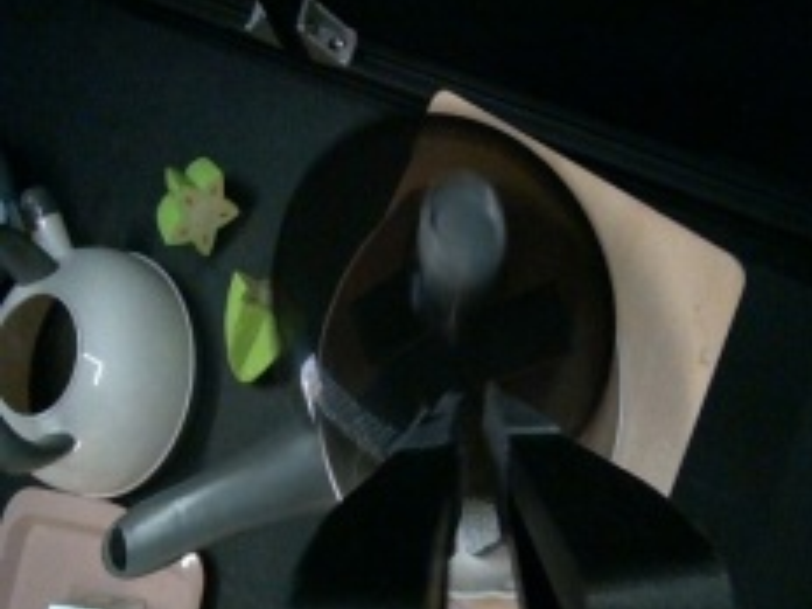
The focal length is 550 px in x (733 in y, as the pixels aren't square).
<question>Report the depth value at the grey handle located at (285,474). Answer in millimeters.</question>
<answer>Depth: 214 millimeters.</answer>
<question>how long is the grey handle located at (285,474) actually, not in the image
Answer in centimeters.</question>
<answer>8.6 centimeters, roughly.</answer>
